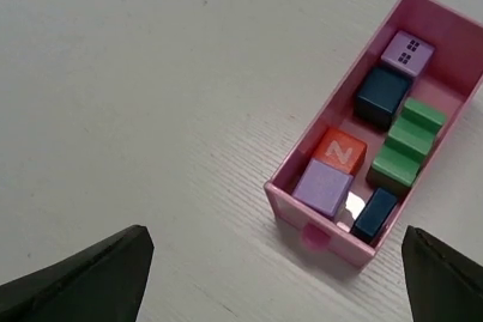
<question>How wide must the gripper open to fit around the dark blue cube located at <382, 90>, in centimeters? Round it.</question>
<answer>Close to 3 cm.</answer>
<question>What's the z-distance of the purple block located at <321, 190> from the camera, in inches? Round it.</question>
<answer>Approximately 12 in.</answer>
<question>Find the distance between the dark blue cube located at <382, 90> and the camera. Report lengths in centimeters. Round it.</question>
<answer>33 cm, roughly.</answer>
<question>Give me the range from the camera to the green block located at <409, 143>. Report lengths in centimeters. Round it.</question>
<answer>Estimated at 32 cm.</answer>
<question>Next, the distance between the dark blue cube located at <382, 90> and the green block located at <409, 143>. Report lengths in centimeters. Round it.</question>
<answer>About 4 cm.</answer>
